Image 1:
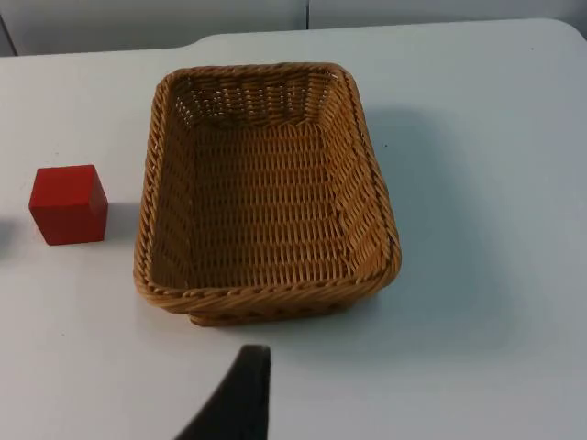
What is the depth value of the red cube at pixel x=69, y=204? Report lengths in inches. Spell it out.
Nineteen inches.
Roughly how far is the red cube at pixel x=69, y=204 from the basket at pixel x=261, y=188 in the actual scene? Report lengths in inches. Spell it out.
Seven inches.
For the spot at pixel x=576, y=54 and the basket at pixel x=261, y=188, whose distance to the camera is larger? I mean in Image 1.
The spot at pixel x=576, y=54.
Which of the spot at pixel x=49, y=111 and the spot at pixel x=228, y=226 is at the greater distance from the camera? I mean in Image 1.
The spot at pixel x=49, y=111.
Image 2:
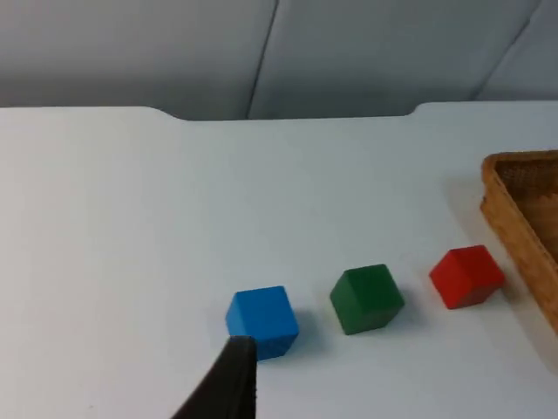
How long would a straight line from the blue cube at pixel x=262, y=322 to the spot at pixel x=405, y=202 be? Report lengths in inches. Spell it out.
Twelve inches.
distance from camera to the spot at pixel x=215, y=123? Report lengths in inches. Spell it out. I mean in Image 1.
Twenty-four inches.
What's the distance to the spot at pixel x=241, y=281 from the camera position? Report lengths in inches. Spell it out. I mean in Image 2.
Twenty-two inches.
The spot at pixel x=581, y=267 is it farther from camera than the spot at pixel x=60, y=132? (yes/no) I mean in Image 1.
No.
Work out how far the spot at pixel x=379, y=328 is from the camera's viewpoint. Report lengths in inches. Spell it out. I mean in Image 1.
Eighteen inches.
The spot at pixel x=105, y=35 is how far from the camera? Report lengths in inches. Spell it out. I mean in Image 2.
Twenty-six inches.
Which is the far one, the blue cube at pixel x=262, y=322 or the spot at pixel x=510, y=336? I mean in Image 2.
The spot at pixel x=510, y=336.
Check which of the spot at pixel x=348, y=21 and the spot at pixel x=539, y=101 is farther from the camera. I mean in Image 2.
The spot at pixel x=539, y=101.
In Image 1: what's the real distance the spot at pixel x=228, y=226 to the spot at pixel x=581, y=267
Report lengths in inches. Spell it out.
Twelve inches.
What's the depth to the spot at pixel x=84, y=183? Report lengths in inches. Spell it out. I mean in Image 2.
Twenty-four inches.
